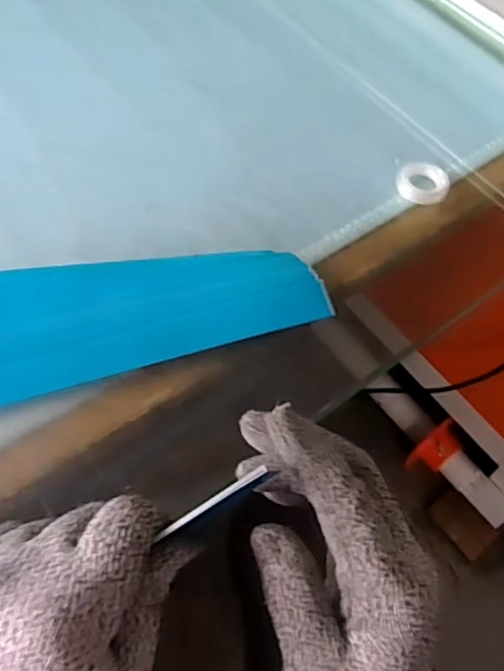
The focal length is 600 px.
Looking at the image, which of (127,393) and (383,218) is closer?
(127,393)

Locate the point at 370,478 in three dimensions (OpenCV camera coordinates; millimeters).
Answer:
(50, 59, 243)

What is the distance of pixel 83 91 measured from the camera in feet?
1.722

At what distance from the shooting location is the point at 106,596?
8.07 inches

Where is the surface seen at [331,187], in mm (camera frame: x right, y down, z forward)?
(65, -118, 467)

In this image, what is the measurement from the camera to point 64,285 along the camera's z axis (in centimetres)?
41.0

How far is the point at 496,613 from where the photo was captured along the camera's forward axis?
1.037m

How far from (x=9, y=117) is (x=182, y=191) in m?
0.161

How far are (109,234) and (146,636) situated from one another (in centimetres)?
29.1

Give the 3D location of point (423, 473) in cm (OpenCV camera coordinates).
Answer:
(33.8, 26.8, 114.0)

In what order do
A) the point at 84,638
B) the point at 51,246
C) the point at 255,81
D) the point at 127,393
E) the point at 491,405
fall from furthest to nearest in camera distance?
the point at 491,405 > the point at 255,81 > the point at 51,246 > the point at 127,393 > the point at 84,638

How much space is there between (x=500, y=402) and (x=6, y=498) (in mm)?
792

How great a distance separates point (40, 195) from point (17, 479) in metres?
0.221

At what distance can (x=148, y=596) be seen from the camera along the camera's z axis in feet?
0.737

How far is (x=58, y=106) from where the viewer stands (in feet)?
1.679

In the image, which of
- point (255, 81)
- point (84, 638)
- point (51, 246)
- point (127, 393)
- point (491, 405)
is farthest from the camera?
point (491, 405)

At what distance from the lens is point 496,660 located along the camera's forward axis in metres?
1.015

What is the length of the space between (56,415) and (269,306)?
14.5cm

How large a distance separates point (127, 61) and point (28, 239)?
21.4 centimetres

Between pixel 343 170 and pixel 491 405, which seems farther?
pixel 491 405

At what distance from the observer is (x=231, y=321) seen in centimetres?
39.3

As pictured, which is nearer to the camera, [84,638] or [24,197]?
[84,638]

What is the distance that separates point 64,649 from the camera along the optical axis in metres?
0.193
